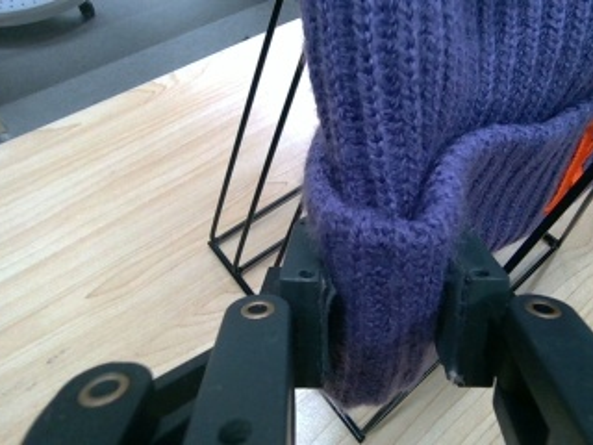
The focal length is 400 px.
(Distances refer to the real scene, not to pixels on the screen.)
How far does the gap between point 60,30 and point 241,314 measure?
1817 mm

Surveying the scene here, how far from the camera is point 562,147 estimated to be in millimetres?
85

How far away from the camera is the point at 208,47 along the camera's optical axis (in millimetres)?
1431

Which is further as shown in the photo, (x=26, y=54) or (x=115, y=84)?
(x=26, y=54)

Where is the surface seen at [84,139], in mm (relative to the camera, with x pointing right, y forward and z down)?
(-178, 358, -70)

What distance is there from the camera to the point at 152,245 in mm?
292

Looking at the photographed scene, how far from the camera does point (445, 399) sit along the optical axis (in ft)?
0.724

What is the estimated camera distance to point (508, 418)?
0.212 feet

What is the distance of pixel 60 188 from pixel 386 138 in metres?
0.326

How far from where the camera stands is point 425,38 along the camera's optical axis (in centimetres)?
6.3

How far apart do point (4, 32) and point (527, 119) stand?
1.921 m

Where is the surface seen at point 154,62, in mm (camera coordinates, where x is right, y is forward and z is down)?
(-469, 1391, -536)

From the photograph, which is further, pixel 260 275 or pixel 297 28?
pixel 297 28

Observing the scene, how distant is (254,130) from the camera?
0.353 metres

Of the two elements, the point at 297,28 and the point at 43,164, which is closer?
the point at 43,164

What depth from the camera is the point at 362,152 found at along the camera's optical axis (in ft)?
0.230

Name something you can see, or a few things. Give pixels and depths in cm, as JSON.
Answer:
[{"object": "folded cuff", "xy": [388, 269], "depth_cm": 7.2}]
